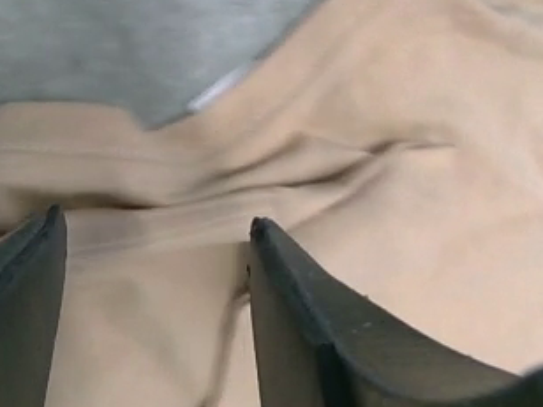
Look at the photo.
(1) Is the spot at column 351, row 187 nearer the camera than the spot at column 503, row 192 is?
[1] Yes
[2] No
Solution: 1
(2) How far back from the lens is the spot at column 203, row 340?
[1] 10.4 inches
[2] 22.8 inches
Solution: 1
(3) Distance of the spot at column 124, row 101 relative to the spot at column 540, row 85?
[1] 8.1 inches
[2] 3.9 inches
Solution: 1
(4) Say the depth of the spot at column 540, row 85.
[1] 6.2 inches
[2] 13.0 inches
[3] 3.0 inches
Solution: 2
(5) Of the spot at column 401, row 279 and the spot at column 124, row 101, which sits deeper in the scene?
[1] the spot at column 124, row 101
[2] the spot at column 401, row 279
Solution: 2
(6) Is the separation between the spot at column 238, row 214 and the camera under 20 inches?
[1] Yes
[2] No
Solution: 1
